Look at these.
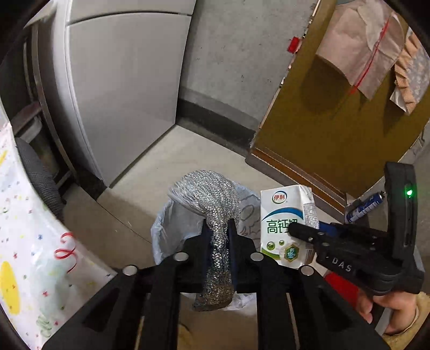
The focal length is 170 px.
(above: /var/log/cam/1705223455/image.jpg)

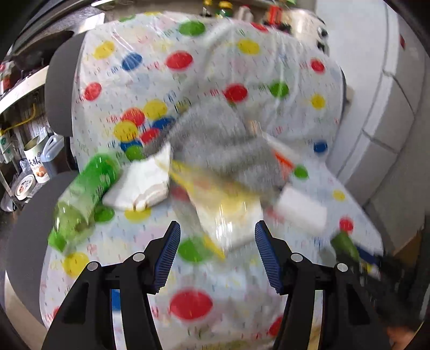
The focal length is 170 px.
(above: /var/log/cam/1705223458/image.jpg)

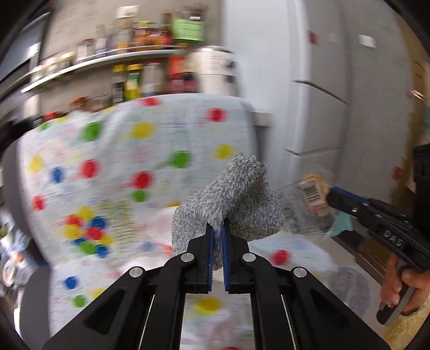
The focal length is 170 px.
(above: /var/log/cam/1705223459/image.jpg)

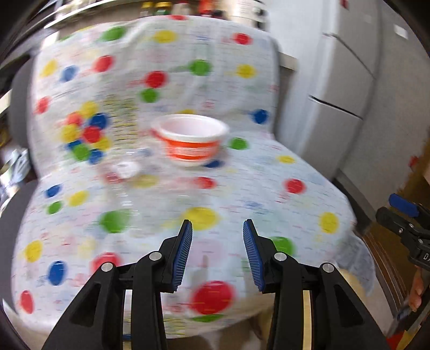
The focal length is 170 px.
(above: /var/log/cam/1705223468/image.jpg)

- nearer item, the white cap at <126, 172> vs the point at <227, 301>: point at <227, 301>
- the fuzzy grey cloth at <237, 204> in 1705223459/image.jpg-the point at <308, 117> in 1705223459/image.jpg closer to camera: fuzzy grey cloth at <237, 204> in 1705223459/image.jpg
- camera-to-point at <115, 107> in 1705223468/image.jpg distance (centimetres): 28
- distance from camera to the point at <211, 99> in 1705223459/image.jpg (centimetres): 41
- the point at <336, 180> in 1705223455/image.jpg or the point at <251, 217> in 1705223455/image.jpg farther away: point at <336, 180> in 1705223455/image.jpg
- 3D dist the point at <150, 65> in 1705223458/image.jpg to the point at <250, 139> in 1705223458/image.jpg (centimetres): 23
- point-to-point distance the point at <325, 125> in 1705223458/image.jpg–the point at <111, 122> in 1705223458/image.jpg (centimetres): 52
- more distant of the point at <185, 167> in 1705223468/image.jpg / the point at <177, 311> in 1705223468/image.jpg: point at <185, 167> in 1705223468/image.jpg
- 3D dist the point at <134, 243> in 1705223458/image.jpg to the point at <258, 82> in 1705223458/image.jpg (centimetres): 37
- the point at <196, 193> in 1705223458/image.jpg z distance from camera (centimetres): 21
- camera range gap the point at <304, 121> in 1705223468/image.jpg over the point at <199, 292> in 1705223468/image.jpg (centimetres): 38
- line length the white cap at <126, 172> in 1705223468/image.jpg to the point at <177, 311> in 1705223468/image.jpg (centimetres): 26
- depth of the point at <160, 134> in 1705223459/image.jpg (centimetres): 36
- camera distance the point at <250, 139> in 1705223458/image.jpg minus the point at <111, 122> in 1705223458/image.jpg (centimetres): -5
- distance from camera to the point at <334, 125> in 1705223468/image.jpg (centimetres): 54
